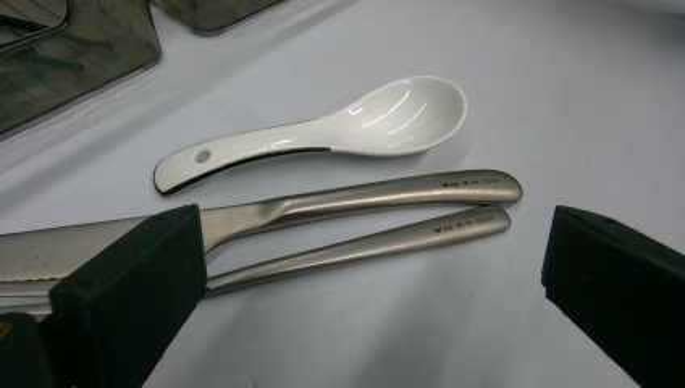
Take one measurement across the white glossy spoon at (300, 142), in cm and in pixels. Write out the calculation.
Physical size ≈ 13.5 cm
Endpoints: (154, 179), (466, 101)
Size in the image = √((466 − 154)² + (179 − 101)²) = 322 px
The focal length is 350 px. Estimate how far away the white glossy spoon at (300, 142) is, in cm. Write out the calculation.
Distance from the camera = focal length × physical size / size in the image = 350 × 13.5 / 322 = 14.7 cm
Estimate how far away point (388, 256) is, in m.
0.13
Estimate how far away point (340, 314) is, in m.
0.12
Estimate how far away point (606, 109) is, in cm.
21.3
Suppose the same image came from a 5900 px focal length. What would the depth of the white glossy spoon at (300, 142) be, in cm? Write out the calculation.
Distance from the camera = focal length × physical size / size in the image = 5900 × 13.5 / 322 = 247.4 cm
